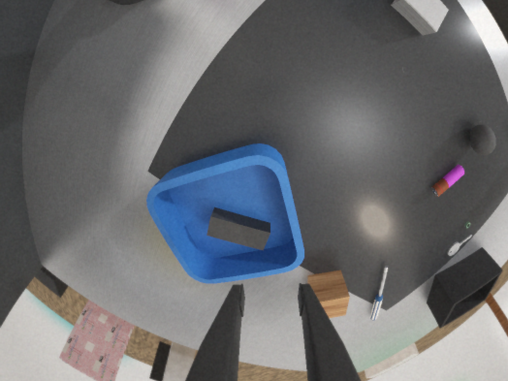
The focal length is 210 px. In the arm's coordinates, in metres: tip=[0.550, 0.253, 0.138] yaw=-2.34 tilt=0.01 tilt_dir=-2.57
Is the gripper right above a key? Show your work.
Key: at (457, 246)
Spot straight below the gripper: (269, 204)
Error right in the image: about 0.310 m
Error up in the image: about -0.084 m
Image right, in the arm's axes = (cos(yaw), sin(yaw)) = (cos(-2.34), sin(-2.34)) = (-0.696, -0.718)
Image up, in the arm's axes = (-sin(yaw), cos(yaw)) = (0.718, -0.696)
Move = error right * image right + error up * image up = 0.310 * (-0.696, -0.718) + (-0.084) * (0.718, -0.696) = (-0.276, -0.164) m
Target = tip + move = (0.550, 0.253) + (-0.276, -0.164) = (0.274, 0.089) m
Distance to move = sqrt((-0.276)^2 + (-0.164)^2) = 0.321 m
Lined up (within 0.02 m)? 0.321 >= 0.02, so no
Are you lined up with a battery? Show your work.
Battery: at (448, 180)
Spot straight below the gripper: (269, 204)
Error right in the image: about 0.208 m
Error up in the image: about 0.034 m
Image right, in the arm's axes = (cos(yaw), sin(yaw)) = (cos(-2.34), sin(-2.34)) = (-0.696, -0.718)
Image up, in the arm's axes = (-sin(yaw), cos(yaw)) = (0.718, -0.696)
Move = error right * image right + error up * image up = 0.208 * (-0.696, -0.718) + 0.034 * (0.718, -0.696) = (-0.120, -0.173) m
Target = tip + move = (0.550, 0.253) + (-0.120, -0.173) = (0.430, 0.080) m
Distance to move = sqrt((-0.120)^2 + (-0.173)^2) = 0.211 m
Lined up (within 0.02 m)? 0.211 >= 0.02, so no
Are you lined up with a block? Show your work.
Block: at (238, 229)
Spot straight below the gripper: (269, 204)
Error right in the image: about -0.030 m
Error up in the image: about -0.016 m
Image right, in the arm's axes = (cos(yaw), sin(yaw)) = (cos(-2.34), sin(-2.34)) = (-0.696, -0.718)
Image up, in the arm's axes = (-sin(yaw), cos(yaw)) = (0.718, -0.696)
Move = error right * image right + error up * image up = -0.030 * (-0.696, -0.718) + (-0.016) * (0.718, -0.696) = (0.009, 0.033) m
Target = tip + move = (0.550, 0.253) + (0.009, 0.033) = (0.559, 0.286) m
Distance to move = sqrt(0.009^2 + 0.033^2) = 0.034 m
Lined up (within 0.02 m)? 0.034 >= 0.02, so no
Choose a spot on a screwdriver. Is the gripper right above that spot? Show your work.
Screwdriver: at (378, 297)
Spot straight below the gripper: (269, 204)
Error right in the image: about 0.172 m
Error up in the image: about -0.169 m
Image right, in the arm's axes = (cos(yaw), sin(yaw)) = (cos(-2.34), sin(-2.34)) = (-0.696, -0.718)
Image up, in the arm's axes = (-sin(yaw), cos(yaw)) = (0.718, -0.696)
Move = error right * image right + error up * image up = 0.172 * (-0.696, -0.718) + (-0.169) * (0.718, -0.696) = (-0.241, -0.006) m
Target = tip + move = (0.550, 0.253) + (-0.241, -0.006) = (0.309, 0.247) m
Distance to move = sqrt((-0.241)^2 + (-0.006)^2) = 0.241 m
Lined up (within 0.02 m)? 0.241 >= 0.02, so no
